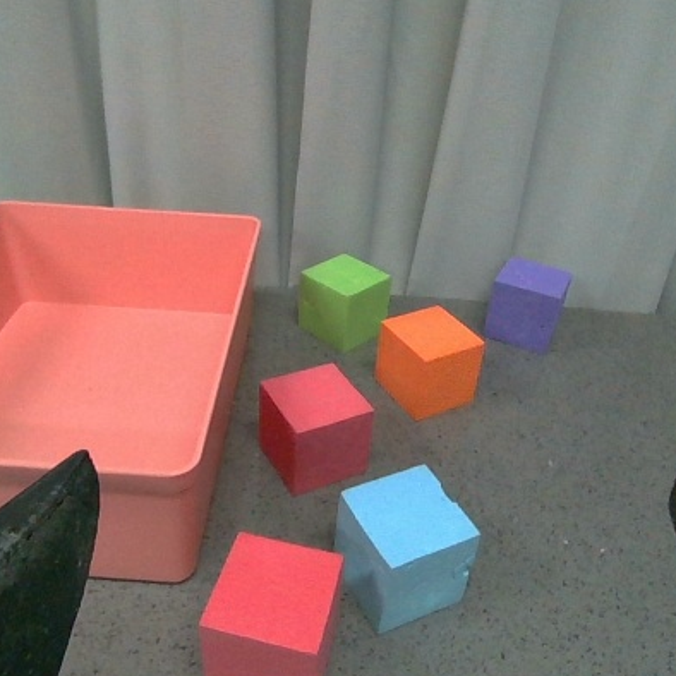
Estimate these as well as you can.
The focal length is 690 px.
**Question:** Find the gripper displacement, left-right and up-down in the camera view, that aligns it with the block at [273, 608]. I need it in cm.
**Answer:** 3.1 left, 20.5 down

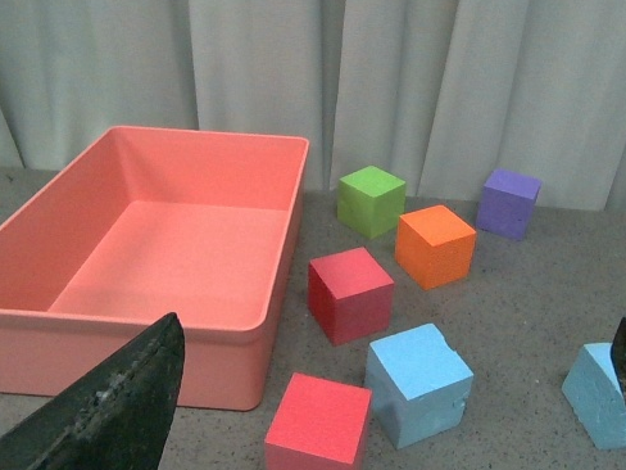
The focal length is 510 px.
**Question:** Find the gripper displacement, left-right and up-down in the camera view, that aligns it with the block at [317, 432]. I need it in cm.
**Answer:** 2.9 left, 20.6 down

